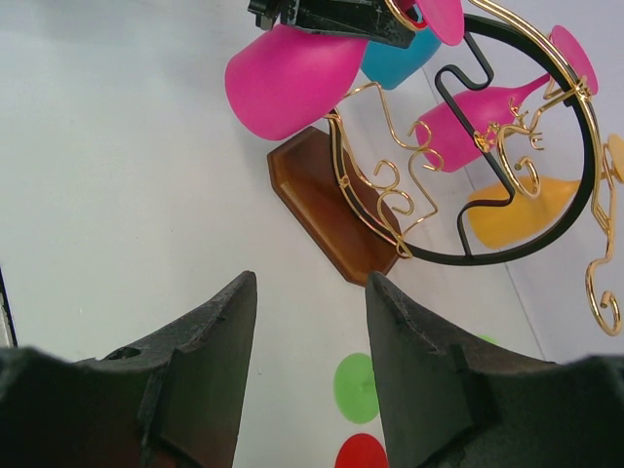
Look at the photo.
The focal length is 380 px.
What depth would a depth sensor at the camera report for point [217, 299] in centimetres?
11.0 cm
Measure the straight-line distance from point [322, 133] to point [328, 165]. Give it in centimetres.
4.8 cm
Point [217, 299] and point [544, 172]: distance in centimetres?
69.5 cm
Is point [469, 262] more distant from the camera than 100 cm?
No
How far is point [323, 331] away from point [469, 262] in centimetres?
18.7 cm
